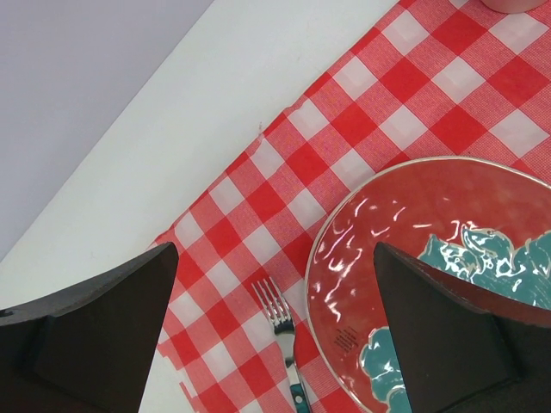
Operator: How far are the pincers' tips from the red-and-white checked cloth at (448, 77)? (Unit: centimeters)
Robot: 23.8 centimeters.
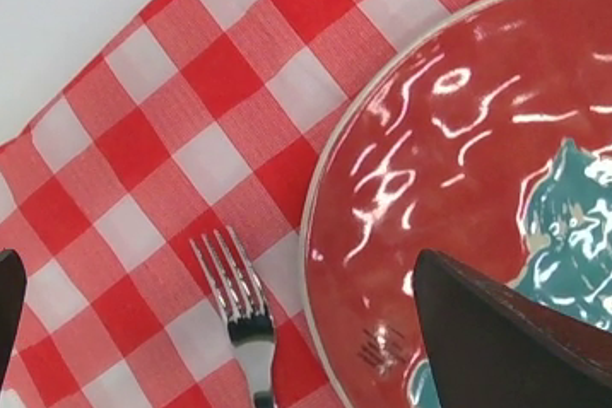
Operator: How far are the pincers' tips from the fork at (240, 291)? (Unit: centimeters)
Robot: 16.9 centimeters.
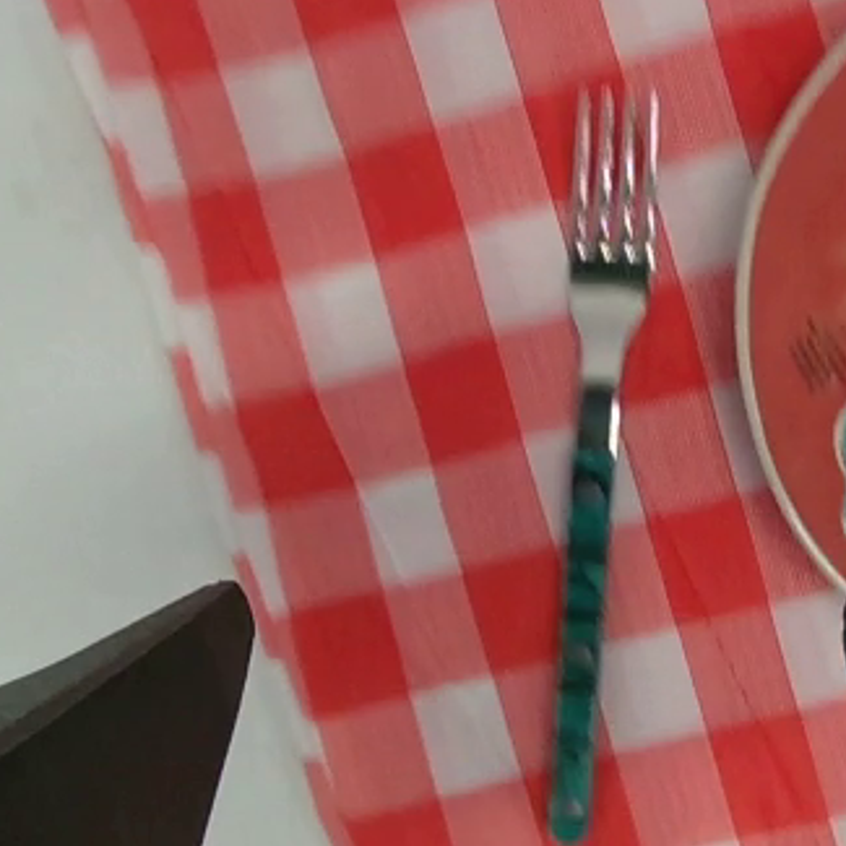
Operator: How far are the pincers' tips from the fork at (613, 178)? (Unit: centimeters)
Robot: 17.8 centimeters.
